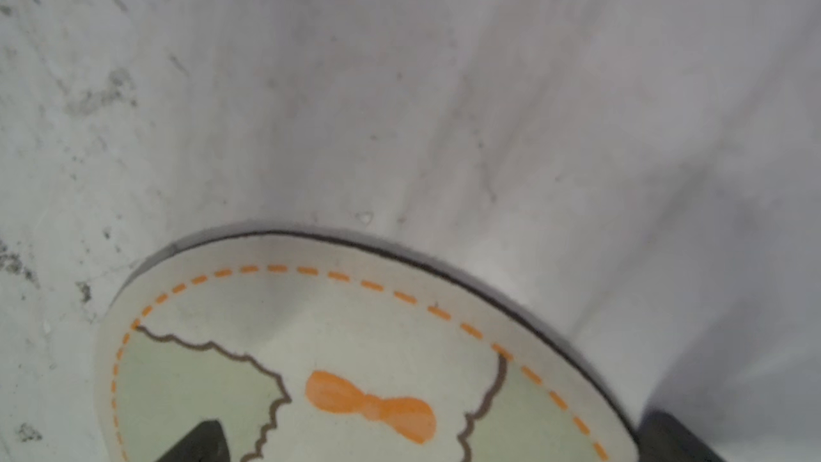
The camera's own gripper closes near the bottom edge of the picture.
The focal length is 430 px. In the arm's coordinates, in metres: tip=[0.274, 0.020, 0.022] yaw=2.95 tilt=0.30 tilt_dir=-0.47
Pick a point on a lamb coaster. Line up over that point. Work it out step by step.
Lamb coaster: pixel (387, 453)
Spot straight below the gripper: (443, 410)
Offset right in the picture ~ -0.015 m
Offset up in the picture ~ -0.018 m
Picture right, in the arm's axes = (cos(yaw), sin(yaw)) = (cos(2.95), sin(2.95)) = (-0.982, 0.190)
Picture up, in the arm's axes = (-sin(yaw), cos(yaw)) = (-0.190, -0.982)
Move = offset right * picture right + offset up * picture up = -0.015 * (-0.982, 0.190) + (-0.018) * (-0.190, -0.982) = (0.018, 0.015) m
Goal = tip + move = (0.274, 0.020) + (0.018, 0.015) = (0.292, 0.035) m
Length of the move = sqrt(0.018**2 + 0.015**2) = 0.023 m
Lined up already (within 0.02 m)? 0.023 >= 0.02, so no
